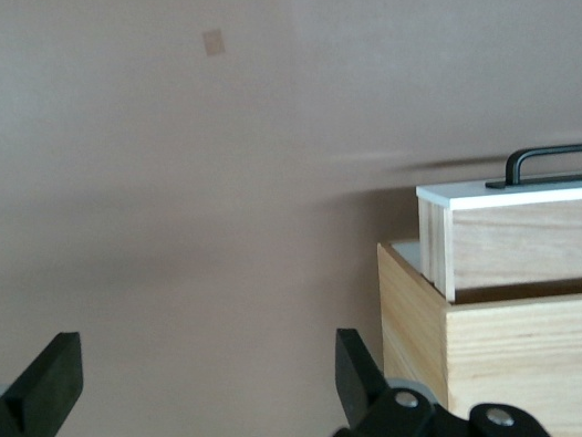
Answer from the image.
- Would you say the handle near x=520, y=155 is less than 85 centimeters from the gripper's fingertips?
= yep
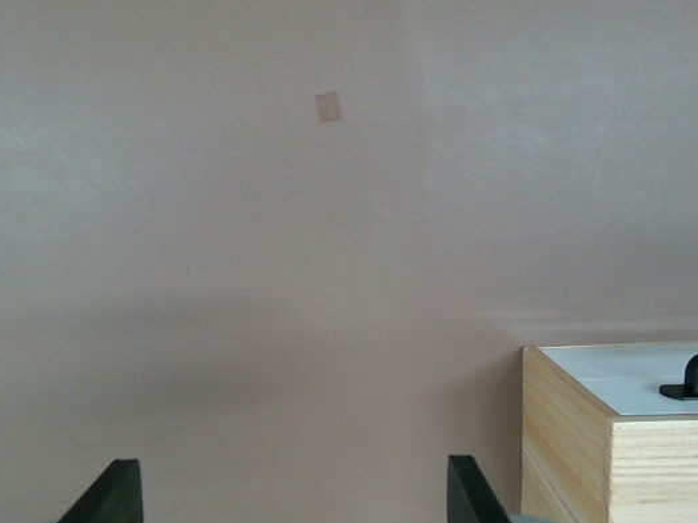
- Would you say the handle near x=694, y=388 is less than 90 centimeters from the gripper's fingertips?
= yep
